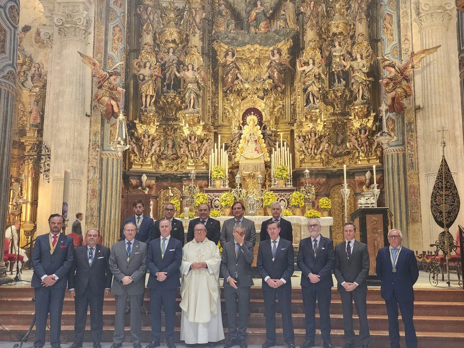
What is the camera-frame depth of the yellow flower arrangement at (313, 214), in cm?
974.2
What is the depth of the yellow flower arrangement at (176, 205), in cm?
1107.8
